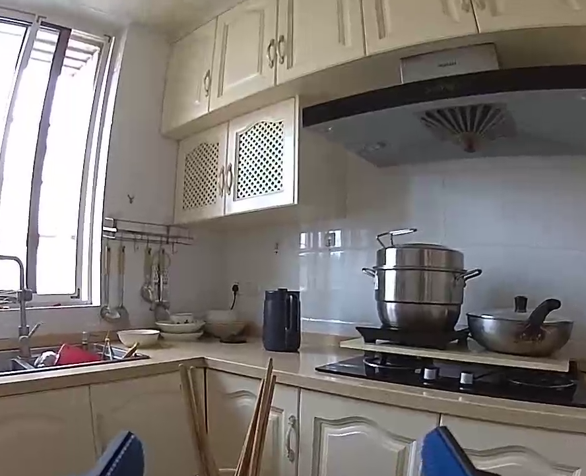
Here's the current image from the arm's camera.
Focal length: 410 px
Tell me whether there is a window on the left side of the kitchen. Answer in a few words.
Yes, there is a window.
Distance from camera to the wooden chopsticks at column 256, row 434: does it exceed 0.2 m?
yes
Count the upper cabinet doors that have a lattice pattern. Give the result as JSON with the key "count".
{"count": 2}
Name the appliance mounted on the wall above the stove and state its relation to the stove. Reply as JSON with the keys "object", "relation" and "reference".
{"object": "range hood", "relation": "above", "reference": "stove"}
